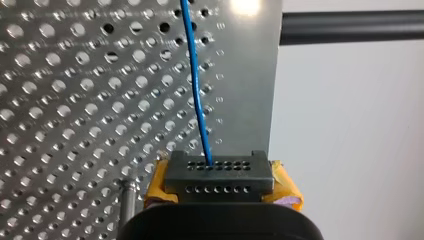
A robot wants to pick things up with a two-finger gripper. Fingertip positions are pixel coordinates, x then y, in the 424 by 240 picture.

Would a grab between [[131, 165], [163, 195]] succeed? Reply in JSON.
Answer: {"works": false, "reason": "misses"}

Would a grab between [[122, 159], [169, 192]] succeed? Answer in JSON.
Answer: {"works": false, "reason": "misses"}

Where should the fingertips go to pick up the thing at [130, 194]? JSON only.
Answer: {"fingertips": [[113, 190], [143, 201]]}

